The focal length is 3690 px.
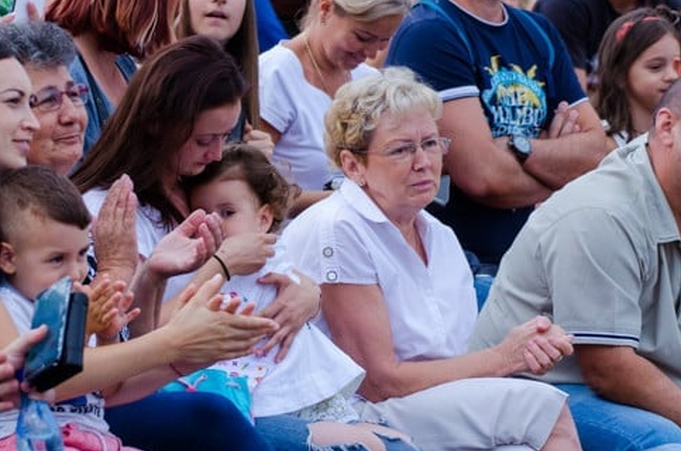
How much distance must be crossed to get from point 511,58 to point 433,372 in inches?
97.7

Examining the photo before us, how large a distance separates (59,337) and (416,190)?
130 inches

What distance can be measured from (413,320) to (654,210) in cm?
82

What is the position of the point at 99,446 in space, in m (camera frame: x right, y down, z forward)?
(-0.47, 0.43, 7.15)

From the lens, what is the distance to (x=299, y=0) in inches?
596

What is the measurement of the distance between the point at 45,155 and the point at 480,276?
2630 millimetres

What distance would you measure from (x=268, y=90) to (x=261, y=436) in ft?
11.1

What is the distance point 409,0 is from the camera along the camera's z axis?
11.7 metres

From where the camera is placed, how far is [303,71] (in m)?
11.4

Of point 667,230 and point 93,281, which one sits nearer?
point 93,281

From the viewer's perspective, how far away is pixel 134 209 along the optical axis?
7832 millimetres

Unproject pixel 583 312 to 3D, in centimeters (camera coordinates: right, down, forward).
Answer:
(61, 22, 928)

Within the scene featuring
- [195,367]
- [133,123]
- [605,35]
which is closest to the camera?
[195,367]

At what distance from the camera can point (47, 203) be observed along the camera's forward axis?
23.4 feet

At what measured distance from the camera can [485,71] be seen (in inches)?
440

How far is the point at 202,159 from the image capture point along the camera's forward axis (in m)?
8.72

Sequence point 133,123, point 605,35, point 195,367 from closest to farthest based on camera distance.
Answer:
1. point 195,367
2. point 133,123
3. point 605,35

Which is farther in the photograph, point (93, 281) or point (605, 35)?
point (605, 35)

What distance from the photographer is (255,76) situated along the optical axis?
35.2 ft

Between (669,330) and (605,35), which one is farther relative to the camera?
(605,35)

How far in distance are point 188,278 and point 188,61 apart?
531mm

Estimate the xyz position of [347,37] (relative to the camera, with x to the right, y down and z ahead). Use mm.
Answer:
(22, -578, 11327)

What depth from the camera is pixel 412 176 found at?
9.20 metres
